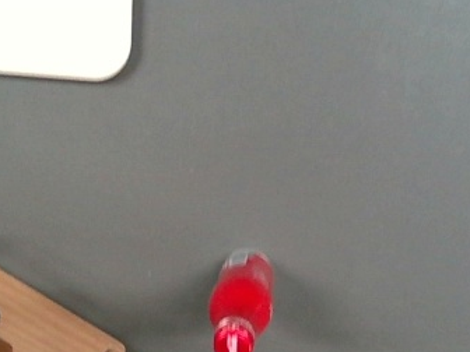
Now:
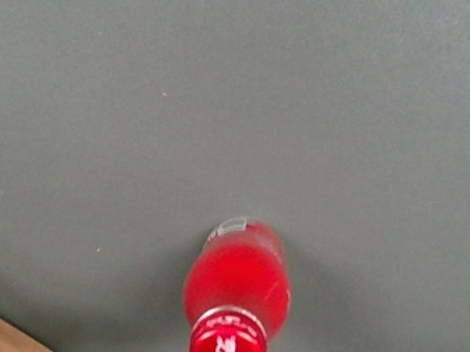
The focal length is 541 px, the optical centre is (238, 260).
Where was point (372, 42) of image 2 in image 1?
[327, 134]
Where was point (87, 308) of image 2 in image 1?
[141, 312]
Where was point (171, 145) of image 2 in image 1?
[195, 205]
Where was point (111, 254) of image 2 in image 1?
[157, 276]
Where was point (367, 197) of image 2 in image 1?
[327, 235]
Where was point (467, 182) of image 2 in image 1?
[396, 224]
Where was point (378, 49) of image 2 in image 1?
[331, 139]
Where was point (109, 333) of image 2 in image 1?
[157, 328]
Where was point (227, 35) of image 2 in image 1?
[230, 133]
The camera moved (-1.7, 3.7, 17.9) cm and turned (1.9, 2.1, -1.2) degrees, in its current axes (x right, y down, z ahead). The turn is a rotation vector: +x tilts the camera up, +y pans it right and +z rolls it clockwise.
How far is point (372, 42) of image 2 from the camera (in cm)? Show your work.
Same point in image 1: (327, 134)
Lens distortion: small
Without the rotation = (327, 134) rotated by (-1.9, -2.1, 1.2) degrees = (309, 155)
Disparity in y = 155 − 42 = 113 px
Pixels from centre = 155 − 260 = -105 px
Depth = (focal length × move down − pixels from centre × move ahead) / disparity = (541 × 3.7 − (-105) × 17.9) / 113 = (2001.7 − (-1879.5)) / 113 = 3881.2 / 113 = 34.3 cm
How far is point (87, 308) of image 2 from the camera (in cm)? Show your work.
Same point in image 1: (141, 312)
Lens distortion: small
Without the rotation = (141, 312) rotated by (-1.9, -2.1, 1.2) degrees = (119, 328)
Disparity in x = 119 − 87 = 32 px
Pixels from centre = 119 − 238 = -119 px
Depth = (focal length × move right − pixels from centre × move ahead) / disparity = (541 × (-1.7) − (-119) × 17.9) / 32 = (-919.7 − (-2130.1)) / 32 = 1210.4 / 32 = 37.8 cm
